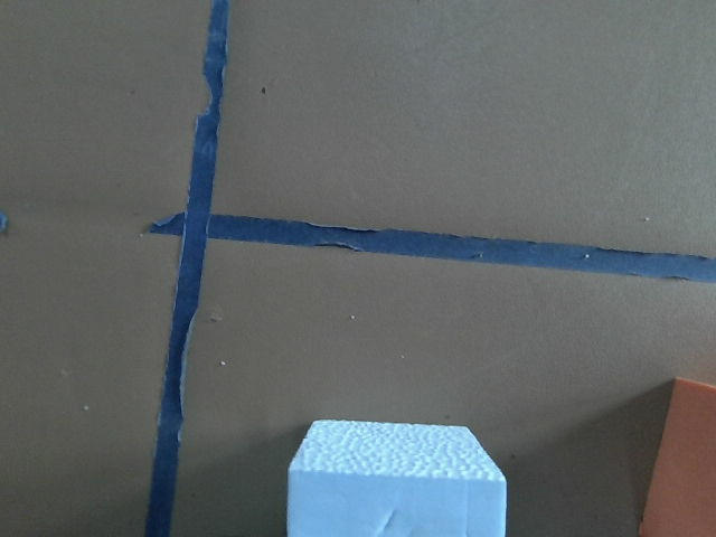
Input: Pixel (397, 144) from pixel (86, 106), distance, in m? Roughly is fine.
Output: 0.13
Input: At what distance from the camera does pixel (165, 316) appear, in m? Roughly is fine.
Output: 0.21
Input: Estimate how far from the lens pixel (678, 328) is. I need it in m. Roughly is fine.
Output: 0.20
